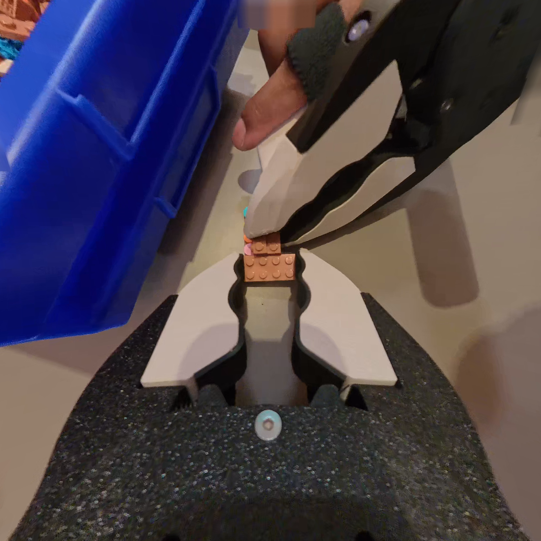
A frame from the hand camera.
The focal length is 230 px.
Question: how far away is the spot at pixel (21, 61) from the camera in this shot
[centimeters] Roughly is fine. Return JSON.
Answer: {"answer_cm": 5}

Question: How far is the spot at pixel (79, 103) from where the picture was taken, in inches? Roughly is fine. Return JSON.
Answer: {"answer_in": 2}

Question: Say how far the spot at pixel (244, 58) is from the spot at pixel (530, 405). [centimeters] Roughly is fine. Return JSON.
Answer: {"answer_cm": 32}

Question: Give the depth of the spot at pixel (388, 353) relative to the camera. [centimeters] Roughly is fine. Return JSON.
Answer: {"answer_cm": 7}

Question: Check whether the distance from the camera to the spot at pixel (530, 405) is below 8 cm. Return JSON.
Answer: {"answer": false}

